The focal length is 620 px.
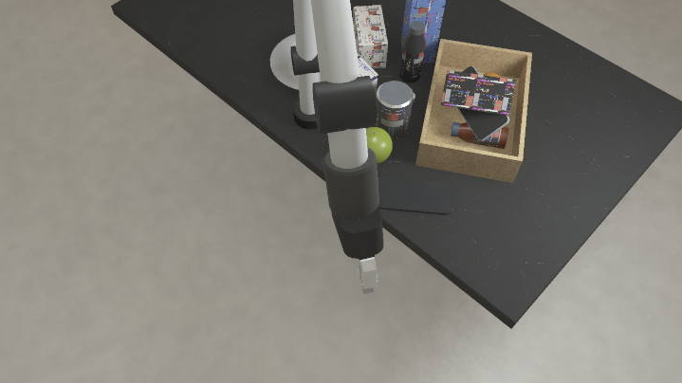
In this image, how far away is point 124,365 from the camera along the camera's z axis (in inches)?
64.91

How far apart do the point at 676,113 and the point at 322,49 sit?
103.4cm

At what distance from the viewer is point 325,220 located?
1.909 meters

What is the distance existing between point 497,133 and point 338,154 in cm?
67.8

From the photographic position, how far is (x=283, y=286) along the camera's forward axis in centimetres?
178.4

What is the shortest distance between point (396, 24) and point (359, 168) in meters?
0.918

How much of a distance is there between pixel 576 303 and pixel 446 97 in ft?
2.815

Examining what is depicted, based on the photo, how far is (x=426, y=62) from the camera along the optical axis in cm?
144.4

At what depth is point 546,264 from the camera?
1.164 meters

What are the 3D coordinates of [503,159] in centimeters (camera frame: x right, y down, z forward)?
(31.5, -6.2, 121.1)

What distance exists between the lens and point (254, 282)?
5.876ft

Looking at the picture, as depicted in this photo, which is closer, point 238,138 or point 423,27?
point 423,27

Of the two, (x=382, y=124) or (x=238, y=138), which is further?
(x=238, y=138)

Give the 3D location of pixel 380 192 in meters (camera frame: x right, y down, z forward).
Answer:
(0.080, 0.003, 1.238)

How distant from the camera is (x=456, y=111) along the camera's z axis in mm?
1364

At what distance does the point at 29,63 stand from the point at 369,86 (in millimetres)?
2043

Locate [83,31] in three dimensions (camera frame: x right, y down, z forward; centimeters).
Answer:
(-99.3, -61.7, 236.4)

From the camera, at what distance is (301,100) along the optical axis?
1.292 m

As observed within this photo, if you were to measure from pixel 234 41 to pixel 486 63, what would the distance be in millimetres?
592

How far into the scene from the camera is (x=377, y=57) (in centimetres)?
140.8
